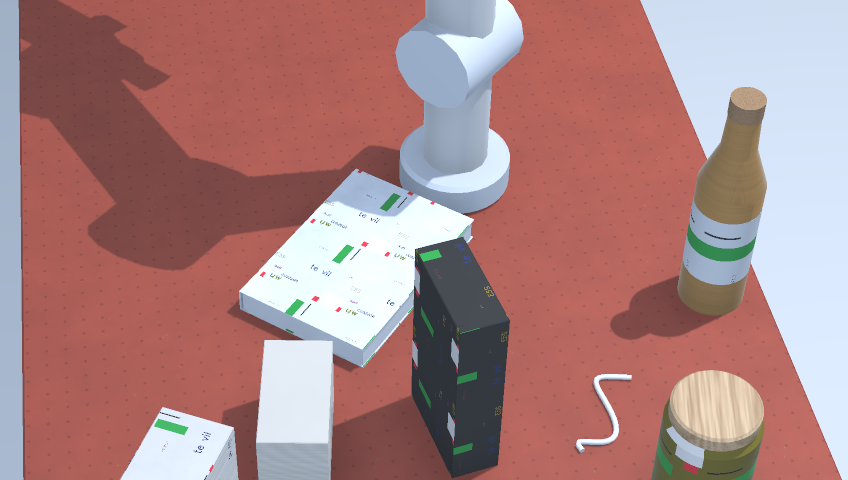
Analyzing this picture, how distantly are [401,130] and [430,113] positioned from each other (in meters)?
0.134

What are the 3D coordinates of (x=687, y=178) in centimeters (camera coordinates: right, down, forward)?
(25.8, -6.0, 171.3)

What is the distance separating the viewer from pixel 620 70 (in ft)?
6.002

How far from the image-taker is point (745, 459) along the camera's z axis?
134.4 cm

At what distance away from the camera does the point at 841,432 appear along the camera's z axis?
7.866 feet

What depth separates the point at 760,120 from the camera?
144.5 cm

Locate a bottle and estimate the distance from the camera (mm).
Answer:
(726,212), 1494 mm

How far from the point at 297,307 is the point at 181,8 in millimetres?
484

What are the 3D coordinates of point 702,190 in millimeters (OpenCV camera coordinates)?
(238, -42, 1498)

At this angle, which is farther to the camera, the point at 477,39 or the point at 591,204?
the point at 591,204

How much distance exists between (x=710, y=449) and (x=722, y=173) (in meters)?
0.264

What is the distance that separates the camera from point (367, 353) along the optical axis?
1.530 meters

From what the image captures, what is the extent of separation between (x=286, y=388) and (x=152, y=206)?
0.329 m

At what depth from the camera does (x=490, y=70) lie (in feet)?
5.153

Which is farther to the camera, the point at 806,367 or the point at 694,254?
the point at 806,367

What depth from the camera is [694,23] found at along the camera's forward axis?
3.039 m

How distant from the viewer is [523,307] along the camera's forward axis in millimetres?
1586

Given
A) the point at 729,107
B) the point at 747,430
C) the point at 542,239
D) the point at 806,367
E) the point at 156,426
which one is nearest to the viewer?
the point at 156,426
